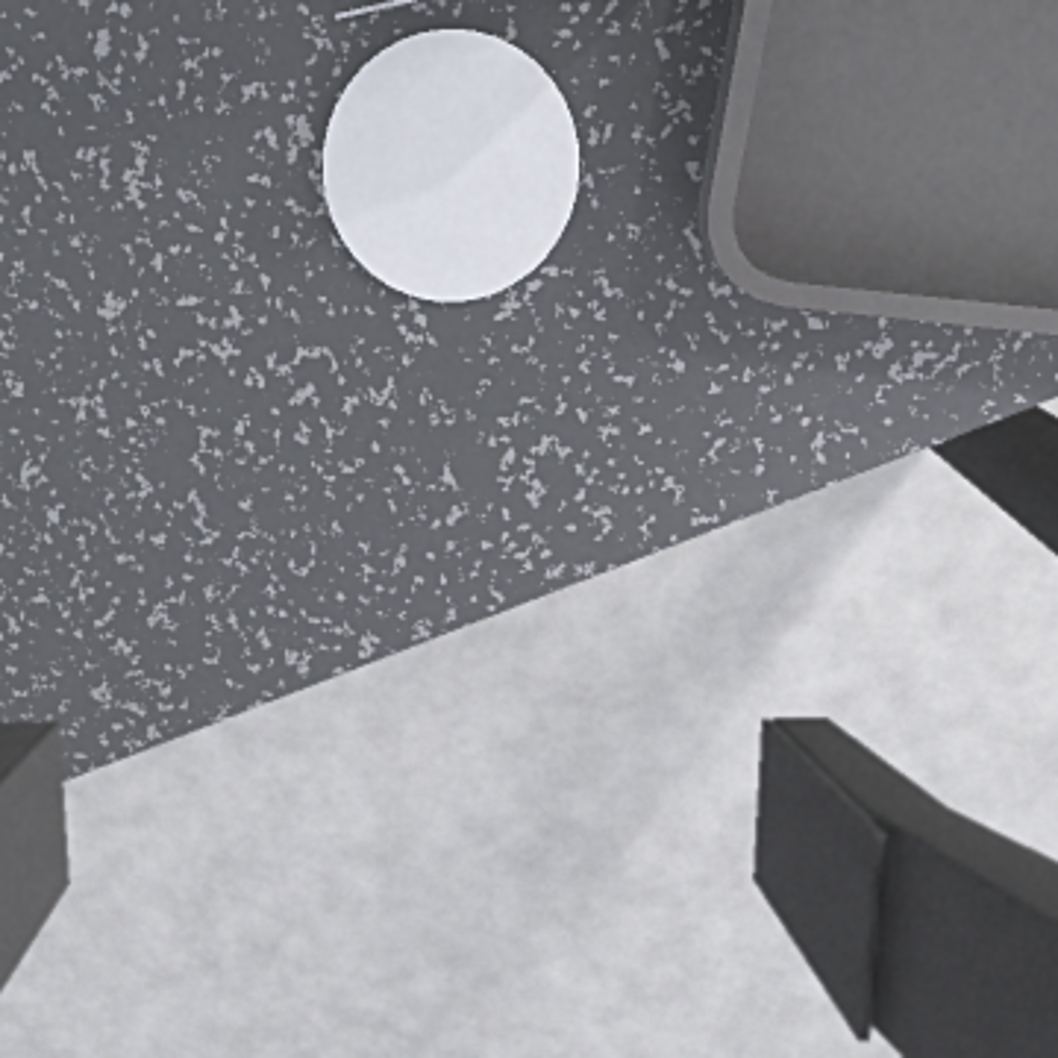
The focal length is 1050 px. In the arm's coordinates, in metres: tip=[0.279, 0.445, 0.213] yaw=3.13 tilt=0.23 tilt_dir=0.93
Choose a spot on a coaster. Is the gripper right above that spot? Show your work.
Coaster: at (451, 166)
Spot straight below the gripper: (507, 372)
Offset right in the image ~ -0.021 m
Offset up in the image ~ 0.072 m
Image right, in the arm's axes = (cos(yaw), sin(yaw)) = (cos(3.13), sin(3.13)) = (-1.000, 0.012)
Image up, in the arm's axes = (-sin(yaw), cos(yaw)) = (-0.012, -1.000)
Move = offset right * image right + offset up * image up = -0.021 * (-1.000, 0.012) + 0.072 * (-0.012, -1.000) = (0.020, -0.072) m
Target = tip + move = (0.279, 0.445) + (0.020, -0.072) = (0.299, 0.373) m
Distance to move = sqrt(0.020**2 + (-0.072)**2) = 0.075 m
Lined up (within 0.02 m)? 0.075 >= 0.02, so no
